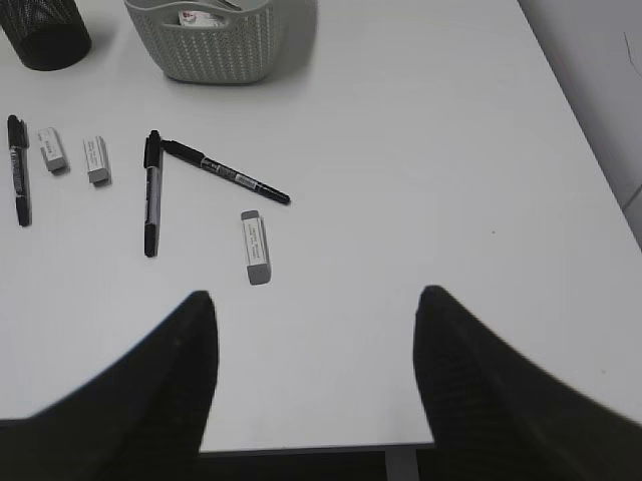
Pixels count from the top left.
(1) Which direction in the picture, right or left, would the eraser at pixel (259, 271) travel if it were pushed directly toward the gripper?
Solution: Right.
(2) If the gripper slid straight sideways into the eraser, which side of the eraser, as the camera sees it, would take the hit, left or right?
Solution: Right.
